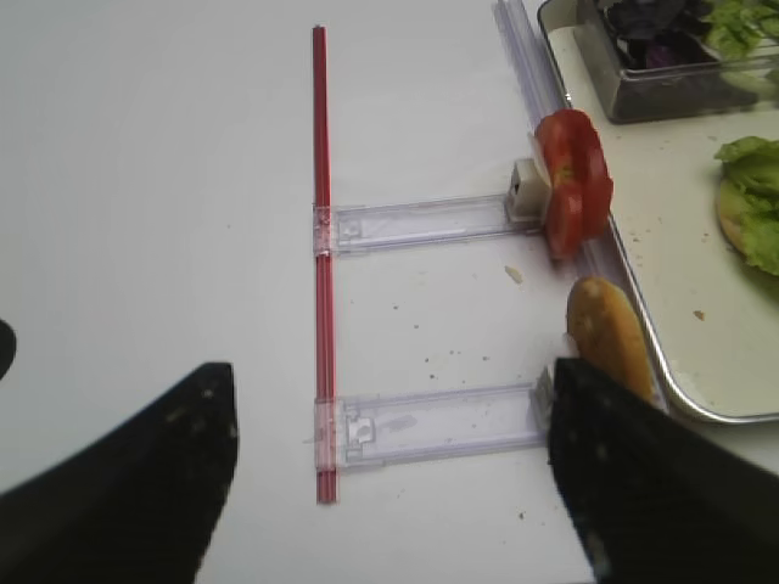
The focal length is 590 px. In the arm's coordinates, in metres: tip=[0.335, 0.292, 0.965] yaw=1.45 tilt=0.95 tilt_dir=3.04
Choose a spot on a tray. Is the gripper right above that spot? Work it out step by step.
Tray: pixel (710, 309)
Spot straight below the gripper: (400, 553)
Offset right in the image ≈ 0.187 m
Offset up in the image ≈ 0.128 m
Image right, in the arm's axes = (cos(yaw), sin(yaw)) = (cos(1.45), sin(1.45)) = (0.121, 0.993)
Image up, in the arm's axes = (-sin(yaw), cos(yaw)) = (-0.993, 0.121)
Move = offset right × image right + offset up × image up = 0.187 × (0.121, 0.993) + 0.128 × (-0.993, 0.121) = (-0.104, 0.201) m
Target = tip + move = (0.335, 0.292) + (-0.104, 0.201) = (0.231, 0.493) m
Length of the move = √((-0.104)² + 0.201²) = 0.226 m
Lined up (within 0.02 m)? 0.226 ≥ 0.02, so no
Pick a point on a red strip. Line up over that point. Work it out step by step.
Red strip: pixel (325, 340)
Spot straight below the gripper: (400, 553)
Offset right in the image ≈ -0.043 m
Offset up in the image ≈ 0.118 m
Image right, in the arm's axes = (cos(yaw), sin(yaw)) = (cos(1.45), sin(1.45)) = (0.121, 0.993)
Image up, in the arm's axes = (-sin(yaw), cos(yaw)) = (-0.993, 0.121)
Move = offset right × image right + offset up × image up = -0.043 × (0.121, 0.993) + 0.118 × (-0.993, 0.121) = (-0.122, -0.028) m
Target = tip + move = (0.335, 0.292) + (-0.122, -0.028) = (0.213, 0.264) m
Length of the move = √((-0.122)² + (-0.028)²) = 0.125 m
Lined up to begin with (within 0.02 m)? 0.125 ≥ 0.02, so no
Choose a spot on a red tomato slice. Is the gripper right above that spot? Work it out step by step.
Red tomato slice: pixel (564, 225)
Spot straight below the gripper: (400, 553)
Offset right in the image ≈ 0.097 m
Offset up in the image ≈ 0.163 m
Image right, in the arm's axes = (cos(yaw), sin(yaw)) = (cos(1.45), sin(1.45)) = (0.121, 0.993)
Image up, in the arm's axes = (-sin(yaw), cos(yaw)) = (-0.993, 0.121)
Move = offset right × image right + offset up × image up = 0.097 × (0.121, 0.993) + 0.163 × (-0.993, 0.121) = (-0.150, 0.116) m
Target = tip + move = (0.335, 0.292) + (-0.150, 0.116) = (0.185, 0.408) m
Length of the move = √((-0.150)² + 0.116²) = 0.190 m
Lined up (within 0.02 m)? 0.190 ≥ 0.02, so no
